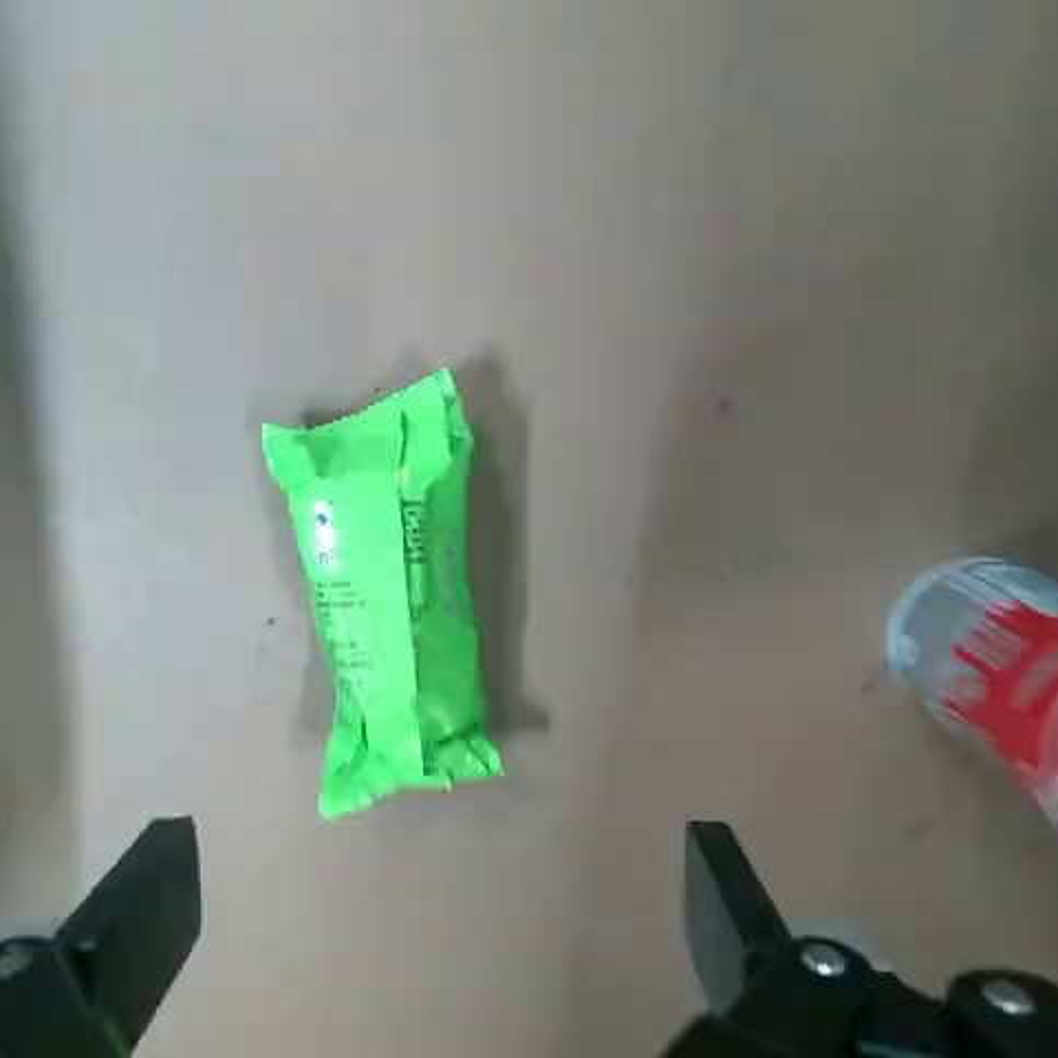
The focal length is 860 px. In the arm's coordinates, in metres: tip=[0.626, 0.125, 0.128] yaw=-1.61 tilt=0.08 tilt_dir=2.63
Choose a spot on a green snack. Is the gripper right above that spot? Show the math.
Green snack: at (371, 483)
Going straight down, the gripper lands at: (480, 648)
Error right in the picture ≈ -0.028 m
Error up in the picture ≈ 0.052 m
Picture right, in the arm's axes = (cos(yaw), sin(yaw)) = (cos(-1.61), sin(-1.61)) = (-0.039, -0.999)
Picture up, in the arm's axes = (-sin(yaw), cos(yaw)) = (0.999, -0.039)
Move = error right × picture right + error up × picture up = -0.028 × (-0.039, -0.999) + 0.052 × (0.999, -0.039) = (0.053, 0.026) m
Goal = tip + move = (0.626, 0.125) + (0.053, 0.026) = (0.679, 0.151) m
Length of the move = √(0.053² + 0.026²) = 0.059 m
Lined up (within 0.02 m)? 0.059 ≥ 0.02, so no
